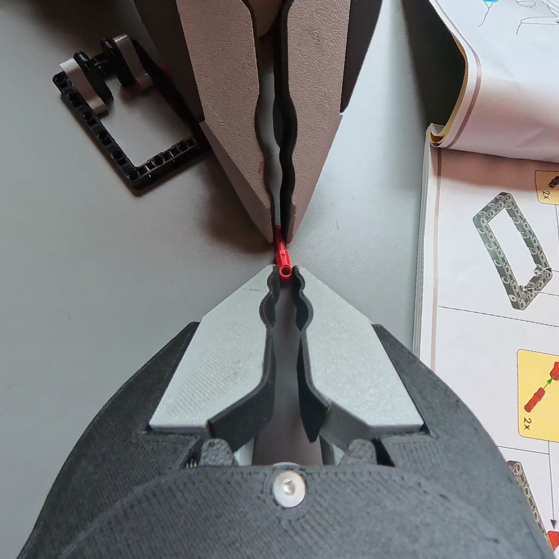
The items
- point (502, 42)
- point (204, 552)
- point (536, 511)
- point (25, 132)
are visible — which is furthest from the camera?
point (25, 132)

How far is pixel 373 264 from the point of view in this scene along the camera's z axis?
0.16m

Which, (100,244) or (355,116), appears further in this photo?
(355,116)

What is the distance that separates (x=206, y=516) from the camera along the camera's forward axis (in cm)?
4.4

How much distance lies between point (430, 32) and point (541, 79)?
0.10 m

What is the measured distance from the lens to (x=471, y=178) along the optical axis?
0.552 feet

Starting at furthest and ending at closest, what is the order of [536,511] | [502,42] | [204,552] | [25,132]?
1. [25,132]
2. [502,42]
3. [536,511]
4. [204,552]

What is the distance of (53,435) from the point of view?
12.9 cm

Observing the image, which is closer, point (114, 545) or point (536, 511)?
point (114, 545)

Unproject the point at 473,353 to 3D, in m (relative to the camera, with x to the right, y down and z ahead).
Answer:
(0.101, 0.039, 0.138)

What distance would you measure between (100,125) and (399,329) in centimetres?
20.4

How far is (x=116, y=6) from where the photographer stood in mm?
207

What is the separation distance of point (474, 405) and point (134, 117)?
0.25 meters

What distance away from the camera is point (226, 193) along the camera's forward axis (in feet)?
0.55

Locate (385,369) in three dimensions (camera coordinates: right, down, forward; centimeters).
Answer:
(3.0, 2.6, 7.6)

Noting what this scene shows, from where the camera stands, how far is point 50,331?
14.3cm

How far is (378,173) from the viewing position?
0.17 metres

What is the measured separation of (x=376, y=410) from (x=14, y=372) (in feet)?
0.55

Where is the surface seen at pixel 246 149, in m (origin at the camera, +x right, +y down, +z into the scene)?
(-0.014, -0.055, 0.124)

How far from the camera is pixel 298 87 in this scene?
0.12 m

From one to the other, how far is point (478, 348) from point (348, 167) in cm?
12.6

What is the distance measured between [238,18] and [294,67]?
0.02m

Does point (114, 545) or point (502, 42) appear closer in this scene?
point (114, 545)
